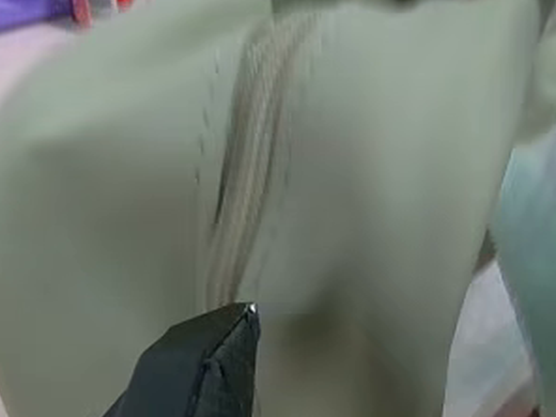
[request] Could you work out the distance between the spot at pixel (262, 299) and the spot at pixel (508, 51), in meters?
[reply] It comes to 0.056 meters.
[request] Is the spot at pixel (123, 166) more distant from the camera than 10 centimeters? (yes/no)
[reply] yes
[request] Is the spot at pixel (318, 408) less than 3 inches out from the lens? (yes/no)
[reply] no
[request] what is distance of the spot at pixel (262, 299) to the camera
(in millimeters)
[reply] Somewhere near 114 millimeters.
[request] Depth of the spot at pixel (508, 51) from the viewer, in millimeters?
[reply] 118 millimeters.
